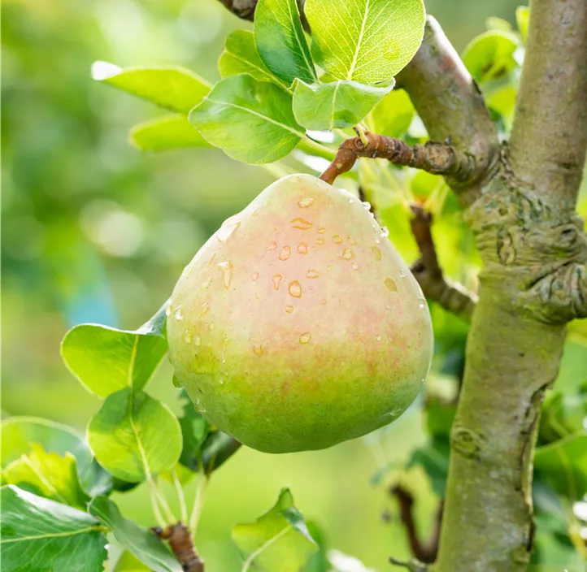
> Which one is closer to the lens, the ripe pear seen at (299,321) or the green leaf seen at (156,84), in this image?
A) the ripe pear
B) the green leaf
A) the ripe pear
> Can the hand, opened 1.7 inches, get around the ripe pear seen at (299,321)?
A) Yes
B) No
B) No
